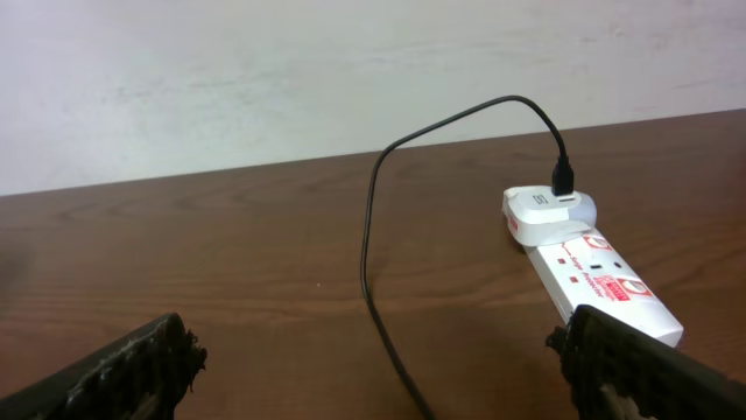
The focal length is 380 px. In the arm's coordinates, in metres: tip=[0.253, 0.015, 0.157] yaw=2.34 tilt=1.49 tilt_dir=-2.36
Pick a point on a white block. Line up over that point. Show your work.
White block: at (548, 212)
Spot straight below the gripper: below the image
Error right in the image ≈ 0.137 m
Error up in the image ≈ 0.217 m
Image right, in the arm's axes = (cos(yaw), sin(yaw)) = (cos(2.34), sin(2.34)) = (-0.696, 0.718)
Image up, in the arm's axes = (-sin(yaw), cos(yaw)) = (-0.718, -0.696)
Move = error right × image right + error up × image up = 0.137 × (-0.696, 0.718) + 0.217 × (-0.718, -0.696) = (-0.251, -0.053) m
Goal = tip + move = (0.253, 0.015) + (-0.251, -0.053) = (0.002, -0.038) m
Length of the move = √((-0.251)² + (-0.053)²) = 0.257 m
Already lined up (within 0.02 m)? 0.257 ≥ 0.02, so no
